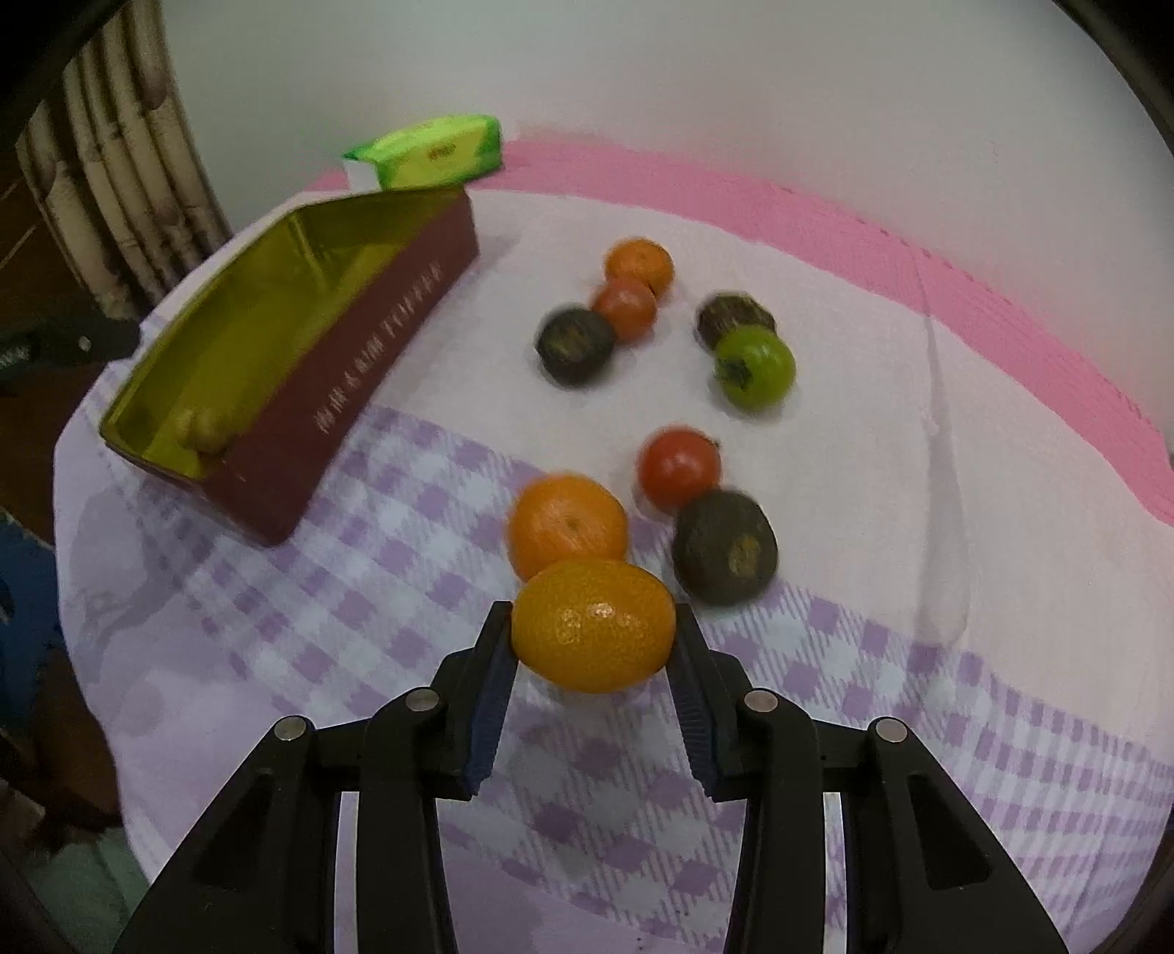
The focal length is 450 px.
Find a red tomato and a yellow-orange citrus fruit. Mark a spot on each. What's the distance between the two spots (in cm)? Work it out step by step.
Red tomato: pixel (679, 459), depth ≈ 15.4 cm
Yellow-orange citrus fruit: pixel (593, 624), depth ≈ 9.7 cm
Difference across the image ≈ 5.1 cm
Depth difference = 15.4 − 9.7 = 5.7 cm
Total distance = √(difference across the image² + depth difference²) = √(5.1² + 5.7²) = 7.6 cm
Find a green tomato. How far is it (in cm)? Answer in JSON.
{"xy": [752, 359], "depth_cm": 17.5}
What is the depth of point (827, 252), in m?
0.280
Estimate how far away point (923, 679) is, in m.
0.133
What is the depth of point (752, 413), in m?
0.197
